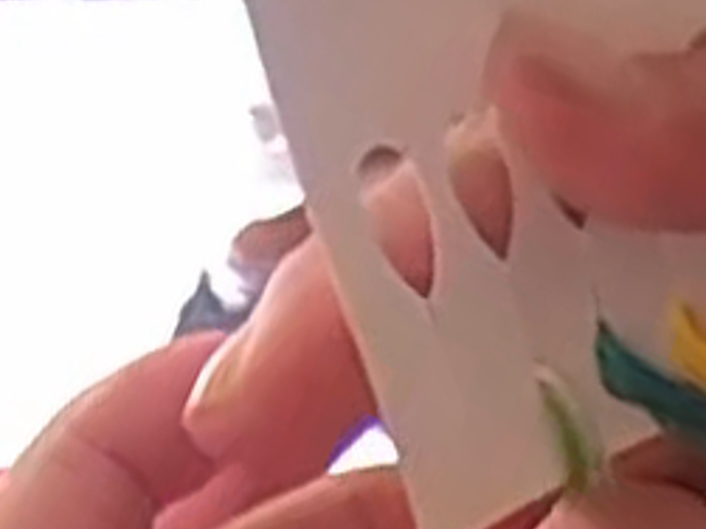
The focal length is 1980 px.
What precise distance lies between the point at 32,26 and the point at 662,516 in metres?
1.44

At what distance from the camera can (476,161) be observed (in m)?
0.20

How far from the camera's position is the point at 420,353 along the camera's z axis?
195 mm

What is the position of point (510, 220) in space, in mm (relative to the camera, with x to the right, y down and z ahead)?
(16, -4, 202)

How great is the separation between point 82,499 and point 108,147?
4.731 ft

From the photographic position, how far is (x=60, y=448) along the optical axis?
0.19 metres

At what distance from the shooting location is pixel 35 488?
188 mm

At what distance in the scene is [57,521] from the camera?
187 millimetres

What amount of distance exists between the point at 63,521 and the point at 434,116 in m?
0.05

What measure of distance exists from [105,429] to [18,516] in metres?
0.01

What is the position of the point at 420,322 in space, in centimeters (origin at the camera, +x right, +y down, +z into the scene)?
(0.7, 0.6, 19.5)

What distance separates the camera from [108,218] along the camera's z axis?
1588 mm

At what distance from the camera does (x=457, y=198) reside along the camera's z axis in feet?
0.65

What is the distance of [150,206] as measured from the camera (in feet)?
5.29

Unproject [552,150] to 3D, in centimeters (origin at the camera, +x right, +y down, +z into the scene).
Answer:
(1.9, -1.1, 19.4)

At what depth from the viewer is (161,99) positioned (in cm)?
165.4
